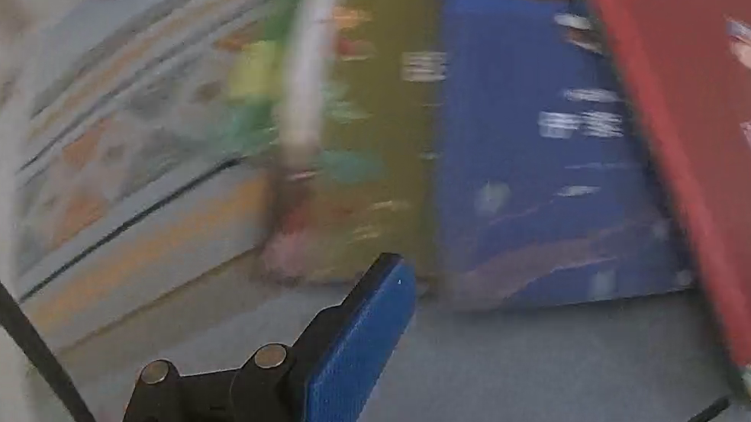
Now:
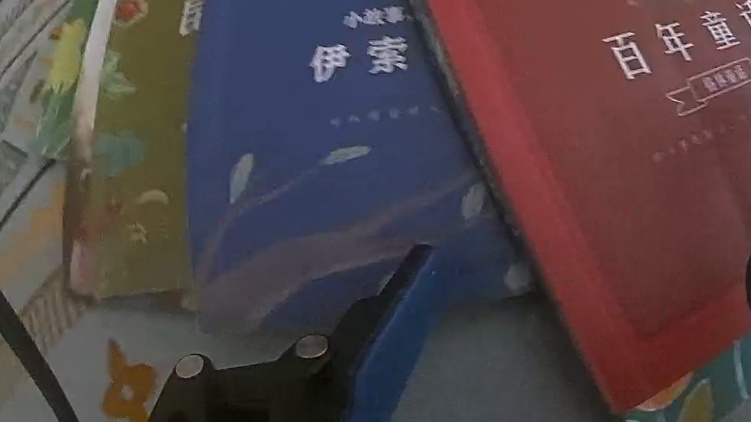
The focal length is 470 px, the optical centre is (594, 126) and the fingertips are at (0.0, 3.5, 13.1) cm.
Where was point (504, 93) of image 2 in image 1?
[681, 161]
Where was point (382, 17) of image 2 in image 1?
[590, 95]
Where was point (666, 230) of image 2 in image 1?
out of view
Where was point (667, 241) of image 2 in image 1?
out of view
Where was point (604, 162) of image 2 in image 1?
[741, 210]
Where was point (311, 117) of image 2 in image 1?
[542, 162]
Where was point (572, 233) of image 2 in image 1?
[720, 253]
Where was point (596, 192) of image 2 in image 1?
[735, 229]
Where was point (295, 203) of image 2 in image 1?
[535, 220]
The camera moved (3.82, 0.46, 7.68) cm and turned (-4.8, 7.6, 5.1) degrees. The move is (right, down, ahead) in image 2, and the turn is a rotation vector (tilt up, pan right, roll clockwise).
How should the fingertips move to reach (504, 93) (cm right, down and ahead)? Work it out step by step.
Match in image 1: (681, 161)
Lens distortion: small
Corrected for the turn = (681, 161) rotated by (4.8, -7.6, -5.1) degrees = (619, 116)
Parallax in x = 619 − 504 = 115 px
Pixels from centre = 619 − 594 = 25 px
Depth = (focal length × move right − pixels from centre × move ahead) / parallax = (470 × 3.82 − 25 × 7.68) / 115 = (1795.4 − 192) / 115 = 1603.4 / 115 = 13.9 cm
Right of the camera = (x − centre x) × depth / focal length = (504 − 594) × 13.9 / 470 = -2.7 cm
Down from the camera = (y − centre y) × depth / focal length = (93 − 126) × 13.9 / 470 = -1.0 cm
Offset = (right, down, depth) − fingertips = (-2.7, -1.0, 13.9) − (0.0, 3.5, 13.1) = (-2.7, -4.5, 0.8) cm
Is that point where the fingertips would close? no
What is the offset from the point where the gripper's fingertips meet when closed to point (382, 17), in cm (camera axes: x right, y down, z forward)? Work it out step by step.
Match in image 1: (590, 95)
Lens distortion: too large to triangulate
Estimated depth ≈ 14.0 cm
Right of the camera ≈ -6.9 cm
Down from the camera ≈ -3.6 cm
Offset = (right, down, depth) − fingertips = (-6.9, -3.6, 14.0) − (0.0, 3.5, 13.1) = (-6.9, -7.1, 0.9) cm
Is that point where the fingertips would close? no
